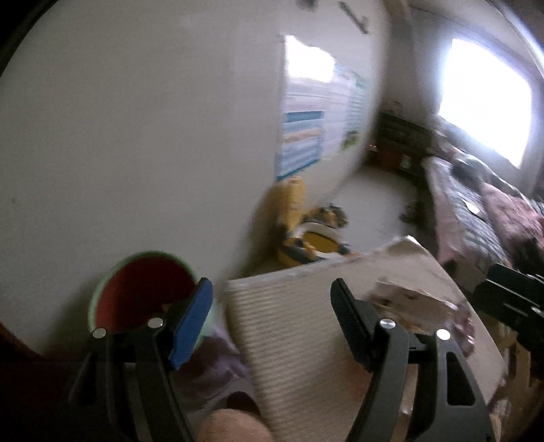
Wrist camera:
> Could you estimate how far the spot at x=210, y=400 is from the camera?
(a) 252 mm
(b) 490 mm
b
> The spot at x=361, y=255 or the spot at x=423, y=155, farther from camera?
(a) the spot at x=423, y=155
(b) the spot at x=361, y=255
a
> What's the depth of the spot at x=271, y=97 in this frame?
(a) 1165 mm
(b) 572 mm
(c) 281 mm
(d) 2375 mm
b
> I want the one farther from the camera, the spot at x=337, y=137 or the spot at x=146, y=212.
(a) the spot at x=337, y=137
(b) the spot at x=146, y=212
a
> Work out how far the spot at x=210, y=400 is from the spot at x=361, y=255.
(a) 971 mm
(b) 644 mm
b
> Tell me if the spot at x=245, y=324 is nearer to the camera than 200 mm.
(a) No
(b) Yes
a
> Report the point-to-point distance between the spot at x=245, y=324 and the spot at x=146, y=212.
(a) 670 mm
(b) 328 mm
b
